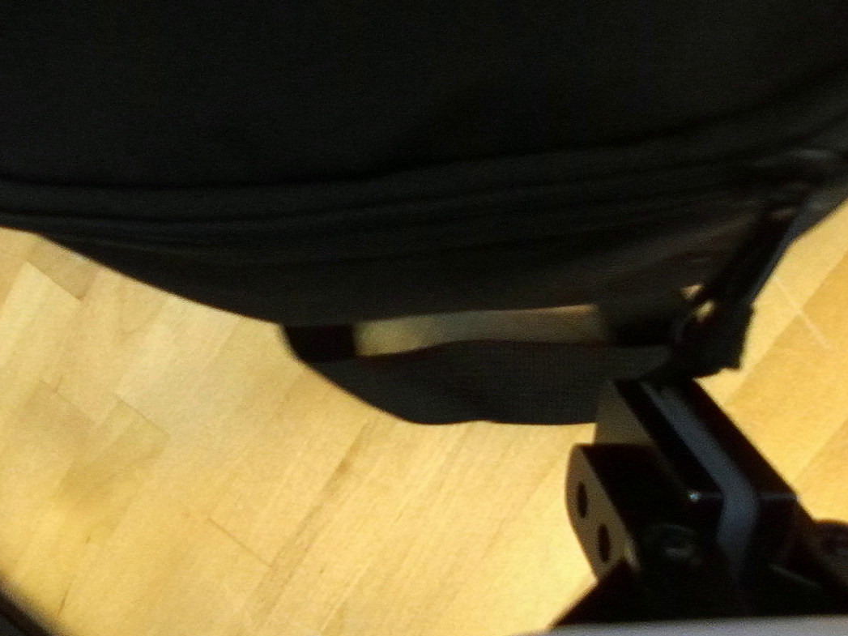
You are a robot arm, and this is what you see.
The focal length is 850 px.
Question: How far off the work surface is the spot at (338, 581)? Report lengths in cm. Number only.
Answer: 0.0

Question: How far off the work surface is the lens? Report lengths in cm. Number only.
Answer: 27.7

